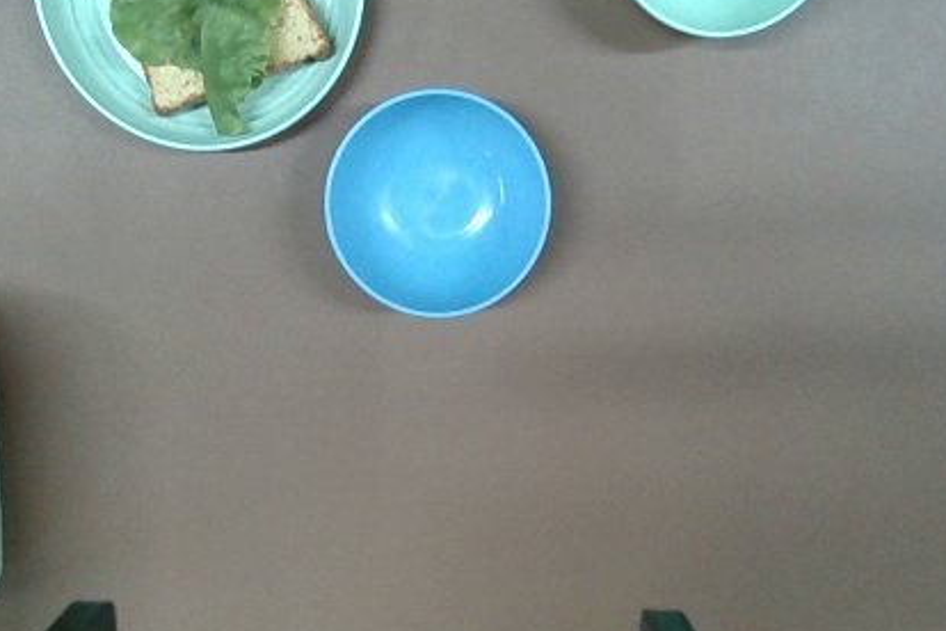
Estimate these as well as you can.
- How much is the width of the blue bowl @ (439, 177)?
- 13.4 cm
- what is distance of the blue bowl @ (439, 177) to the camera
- 56.5 cm
